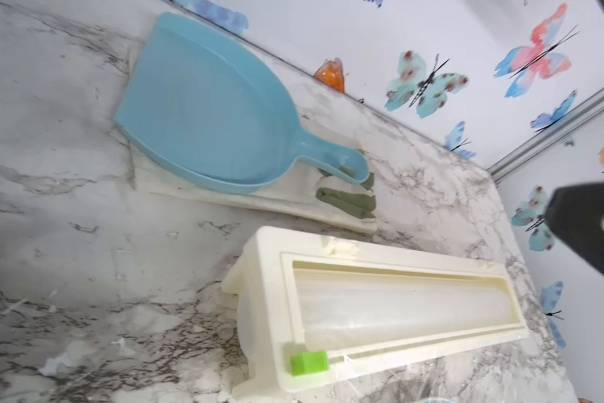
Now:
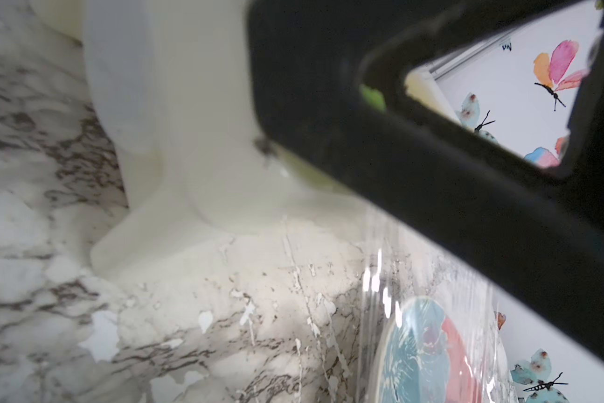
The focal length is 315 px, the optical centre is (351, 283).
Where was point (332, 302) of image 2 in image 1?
[358, 402]
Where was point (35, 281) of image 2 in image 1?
[214, 402]
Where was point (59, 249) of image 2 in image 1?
[222, 388]
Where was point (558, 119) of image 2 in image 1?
out of view
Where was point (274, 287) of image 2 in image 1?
[316, 395]
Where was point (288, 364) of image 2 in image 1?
out of view
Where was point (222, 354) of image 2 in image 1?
out of view
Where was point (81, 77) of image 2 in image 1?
[235, 309]
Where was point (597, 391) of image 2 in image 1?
out of view
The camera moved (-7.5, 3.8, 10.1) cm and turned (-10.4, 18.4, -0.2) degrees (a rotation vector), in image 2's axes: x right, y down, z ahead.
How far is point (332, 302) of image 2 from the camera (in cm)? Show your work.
Same point in image 1: (358, 402)
Lens distortion: small, but non-square pixels can throw off triangulation
Depth by eye ≈ 18.4 cm
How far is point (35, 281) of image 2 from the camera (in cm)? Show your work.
Same point in image 1: (214, 402)
Lens distortion: small, but non-square pixels can throw off triangulation
Depth by eye ≈ 7.8 cm
